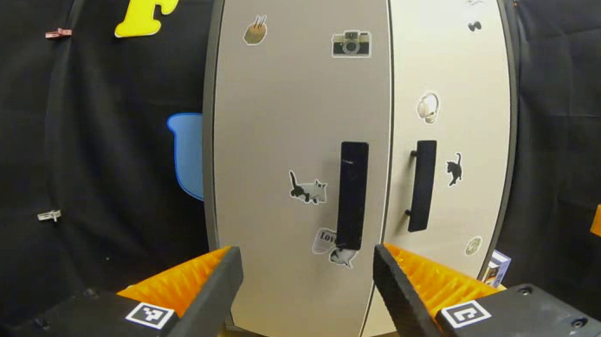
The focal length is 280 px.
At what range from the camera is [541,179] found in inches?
32.95

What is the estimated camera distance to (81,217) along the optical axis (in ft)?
2.528

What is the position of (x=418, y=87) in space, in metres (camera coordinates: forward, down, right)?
(0.317, -0.113, 0.152)

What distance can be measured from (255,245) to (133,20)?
0.924 m

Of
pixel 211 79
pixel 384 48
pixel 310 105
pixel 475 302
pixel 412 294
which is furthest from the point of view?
pixel 211 79

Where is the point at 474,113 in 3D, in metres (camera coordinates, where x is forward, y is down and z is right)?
(0.333, -0.079, 0.251)

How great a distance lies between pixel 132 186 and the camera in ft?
2.740

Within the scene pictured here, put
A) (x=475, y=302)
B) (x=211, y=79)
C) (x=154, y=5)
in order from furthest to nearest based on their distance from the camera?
(x=154, y=5), (x=211, y=79), (x=475, y=302)

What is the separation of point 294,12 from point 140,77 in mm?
700

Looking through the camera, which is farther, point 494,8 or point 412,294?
point 494,8

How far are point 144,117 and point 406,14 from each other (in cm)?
84.1

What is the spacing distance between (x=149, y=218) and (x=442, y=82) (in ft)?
3.188

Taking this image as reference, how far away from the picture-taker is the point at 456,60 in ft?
1.033

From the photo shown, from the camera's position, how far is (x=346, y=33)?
0.985 ft

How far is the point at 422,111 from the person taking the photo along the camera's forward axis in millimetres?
322

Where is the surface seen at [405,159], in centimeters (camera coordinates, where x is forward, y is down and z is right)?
(33.0, -1.0, 13.2)

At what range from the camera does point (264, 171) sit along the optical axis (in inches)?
15.51

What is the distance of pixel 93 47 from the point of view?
68.7 centimetres

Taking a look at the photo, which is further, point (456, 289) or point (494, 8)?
point (494, 8)

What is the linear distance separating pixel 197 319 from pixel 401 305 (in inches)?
3.19

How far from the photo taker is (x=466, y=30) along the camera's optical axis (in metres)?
0.308

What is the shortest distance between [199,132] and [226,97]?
19.66 inches

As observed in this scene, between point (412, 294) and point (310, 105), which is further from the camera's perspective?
point (310, 105)
